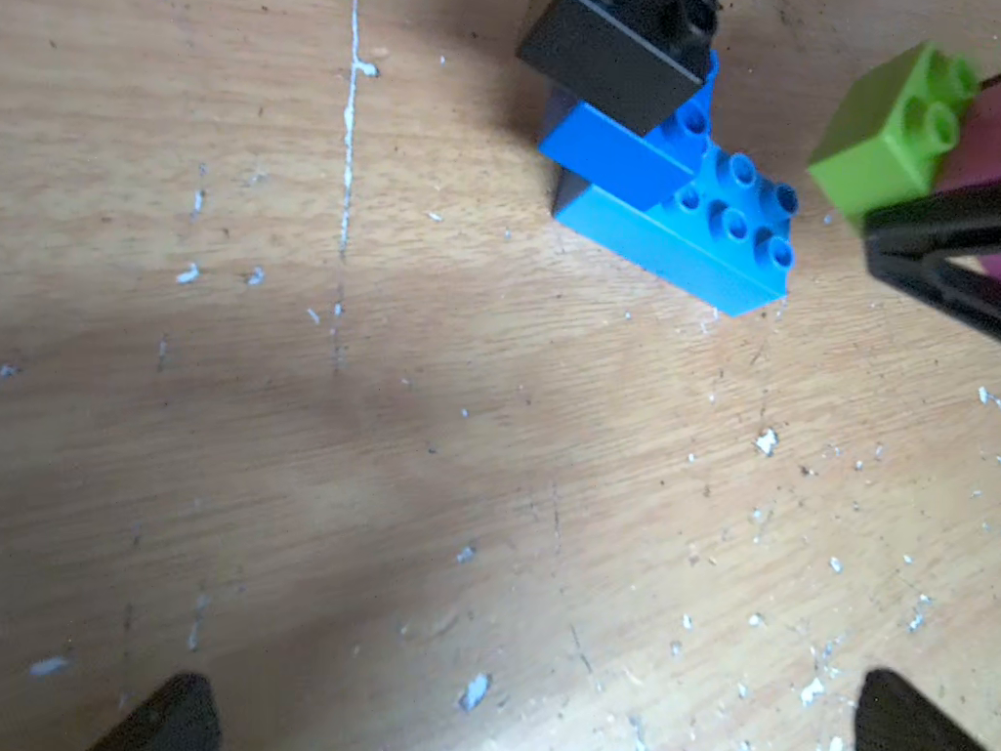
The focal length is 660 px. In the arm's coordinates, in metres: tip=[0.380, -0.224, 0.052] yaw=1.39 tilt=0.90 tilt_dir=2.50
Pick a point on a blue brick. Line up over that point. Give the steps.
Blue brick: pixel (638, 166)
Where the gripper would land: (417, 664)
Error right in the image ≈ 0.035 m
Error up in the image ≈ 0.095 m
Image right, in the arm's axes = (cos(yaw), sin(yaw)) = (cos(1.39), sin(1.39)) = (0.180, 0.984)
Image up, in the arm's axes = (-sin(yaw), cos(yaw)) = (-0.984, 0.180)
Move = error right × image right + error up × image up = 0.035 × (0.180, 0.984) + 0.095 × (-0.984, 0.180) = (-0.087, 0.052) m
Goal = tip + move = (0.380, -0.224) + (-0.087, 0.052) = (0.293, -0.172) m
Distance to move = √((-0.087)² + 0.052²) = 0.101 m
Lined up to begin with (within 0.02 m)? 0.101 ≥ 0.02, so no
